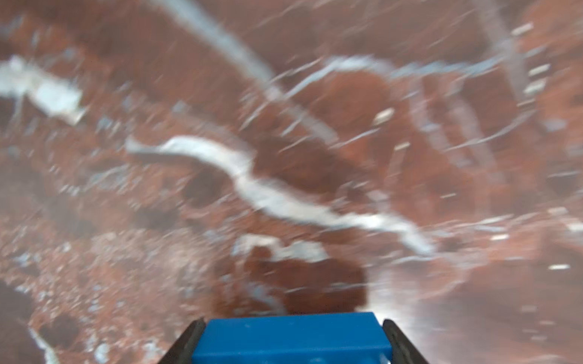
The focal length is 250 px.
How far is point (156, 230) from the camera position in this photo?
3.94 inches

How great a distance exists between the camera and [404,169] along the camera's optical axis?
0.326 feet

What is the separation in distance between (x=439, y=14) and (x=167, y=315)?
0.152 meters

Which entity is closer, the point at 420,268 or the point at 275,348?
the point at 275,348

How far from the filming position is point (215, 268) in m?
0.102

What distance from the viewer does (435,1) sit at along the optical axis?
0.093m

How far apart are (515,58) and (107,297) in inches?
7.20

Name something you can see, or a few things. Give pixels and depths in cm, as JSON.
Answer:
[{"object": "blue lego brick", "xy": [291, 357], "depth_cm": 7.6}]

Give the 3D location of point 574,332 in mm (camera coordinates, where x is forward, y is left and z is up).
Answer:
(109, -126, -63)

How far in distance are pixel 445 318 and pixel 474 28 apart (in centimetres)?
10.9

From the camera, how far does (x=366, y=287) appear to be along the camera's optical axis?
0.104m

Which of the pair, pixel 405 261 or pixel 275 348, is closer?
pixel 275 348

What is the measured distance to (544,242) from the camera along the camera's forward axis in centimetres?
10.4

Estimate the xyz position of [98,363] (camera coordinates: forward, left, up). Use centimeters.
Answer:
(10.6, 8.2, -7.3)

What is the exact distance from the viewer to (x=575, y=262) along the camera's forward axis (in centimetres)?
10.5

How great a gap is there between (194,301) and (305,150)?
2.91 inches

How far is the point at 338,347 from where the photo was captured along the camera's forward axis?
76 mm
